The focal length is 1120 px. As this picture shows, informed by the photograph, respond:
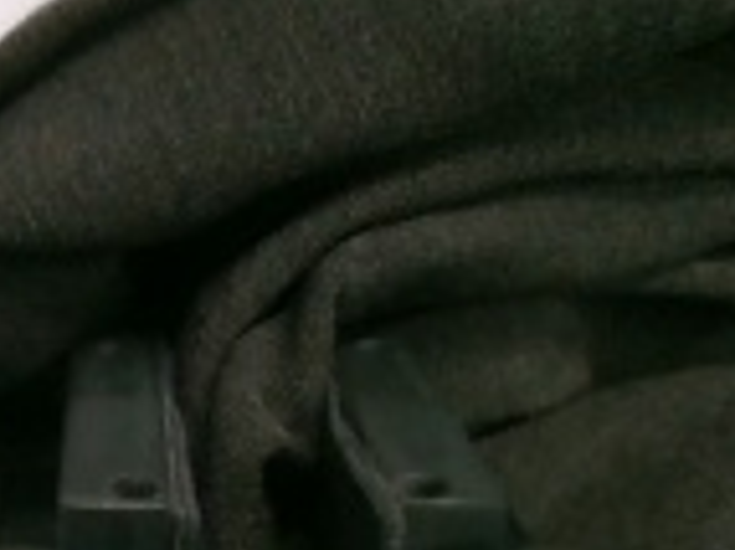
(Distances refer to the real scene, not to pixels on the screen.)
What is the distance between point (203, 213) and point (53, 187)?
0.044 ft

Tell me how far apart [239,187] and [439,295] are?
37 millimetres

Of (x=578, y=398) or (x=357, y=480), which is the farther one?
(x=578, y=398)

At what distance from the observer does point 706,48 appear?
0.15m

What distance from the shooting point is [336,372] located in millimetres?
100

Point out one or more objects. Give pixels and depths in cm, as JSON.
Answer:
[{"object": "cloth", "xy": [619, 64], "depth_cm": 11.3}]

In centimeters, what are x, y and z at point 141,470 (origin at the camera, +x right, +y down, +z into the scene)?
(-1.7, 1.5, 8.2)

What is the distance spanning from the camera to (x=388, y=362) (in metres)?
0.10

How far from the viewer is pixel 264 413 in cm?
9.6

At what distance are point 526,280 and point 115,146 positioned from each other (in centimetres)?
5.7

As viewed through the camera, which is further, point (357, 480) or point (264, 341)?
point (264, 341)

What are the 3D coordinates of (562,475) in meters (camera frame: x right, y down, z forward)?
(0.022, 0.024, 0.140)

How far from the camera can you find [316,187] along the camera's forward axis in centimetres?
10.9

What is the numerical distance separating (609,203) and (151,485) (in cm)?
7.5

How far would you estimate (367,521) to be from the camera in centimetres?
8.1

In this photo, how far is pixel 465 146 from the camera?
0.12 metres

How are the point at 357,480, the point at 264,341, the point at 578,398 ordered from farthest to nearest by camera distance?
the point at 578,398
the point at 264,341
the point at 357,480

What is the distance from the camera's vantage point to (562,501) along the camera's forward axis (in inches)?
5.41
